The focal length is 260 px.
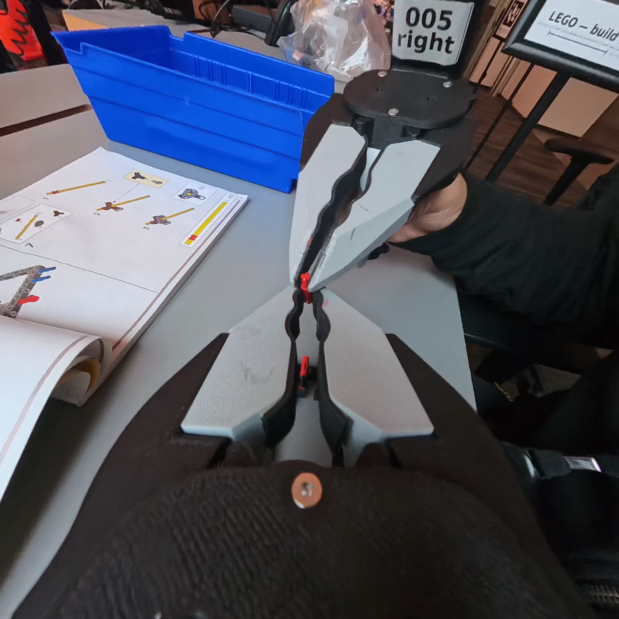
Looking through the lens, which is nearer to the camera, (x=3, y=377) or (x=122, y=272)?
(x=3, y=377)

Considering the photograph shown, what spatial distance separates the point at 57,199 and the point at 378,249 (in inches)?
12.65

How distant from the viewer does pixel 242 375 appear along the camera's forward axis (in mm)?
79

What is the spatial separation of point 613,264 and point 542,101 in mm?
516

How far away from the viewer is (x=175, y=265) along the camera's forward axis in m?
0.237

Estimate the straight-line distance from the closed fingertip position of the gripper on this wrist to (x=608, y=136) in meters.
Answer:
5.382

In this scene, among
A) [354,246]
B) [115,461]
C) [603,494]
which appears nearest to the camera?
[115,461]

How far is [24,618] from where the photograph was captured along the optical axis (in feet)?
0.128

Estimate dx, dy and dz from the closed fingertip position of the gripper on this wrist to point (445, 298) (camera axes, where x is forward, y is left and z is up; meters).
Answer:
(0.136, -0.151, -0.003)

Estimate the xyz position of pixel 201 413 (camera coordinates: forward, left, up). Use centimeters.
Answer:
(6.8, 2.8, -2.7)

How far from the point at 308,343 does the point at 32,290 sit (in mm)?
213

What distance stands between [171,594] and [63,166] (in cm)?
42.9

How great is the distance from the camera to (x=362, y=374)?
79mm

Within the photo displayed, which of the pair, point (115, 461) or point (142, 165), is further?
point (142, 165)

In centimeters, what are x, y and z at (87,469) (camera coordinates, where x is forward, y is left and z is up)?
(14.2, 12.2, -8.8)

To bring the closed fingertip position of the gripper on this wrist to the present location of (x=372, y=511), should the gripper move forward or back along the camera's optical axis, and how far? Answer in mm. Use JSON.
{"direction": "back", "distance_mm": 105}

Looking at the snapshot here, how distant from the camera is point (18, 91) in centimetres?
39.8

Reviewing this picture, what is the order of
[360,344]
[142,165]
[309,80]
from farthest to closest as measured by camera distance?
[309,80] > [142,165] > [360,344]

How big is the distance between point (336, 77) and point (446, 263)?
49.8cm

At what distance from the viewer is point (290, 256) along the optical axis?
0.406 ft

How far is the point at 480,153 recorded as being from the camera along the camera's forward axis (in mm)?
2891

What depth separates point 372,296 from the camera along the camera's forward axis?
0.883 ft

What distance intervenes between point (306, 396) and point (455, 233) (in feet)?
0.667

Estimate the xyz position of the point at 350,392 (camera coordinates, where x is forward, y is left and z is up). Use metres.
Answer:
(0.073, -0.012, -0.024)

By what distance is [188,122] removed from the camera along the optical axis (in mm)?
315

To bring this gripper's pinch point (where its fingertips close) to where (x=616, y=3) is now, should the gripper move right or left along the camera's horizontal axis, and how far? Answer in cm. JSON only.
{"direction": "right", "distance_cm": 49.5}

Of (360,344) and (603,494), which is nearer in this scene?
(360,344)
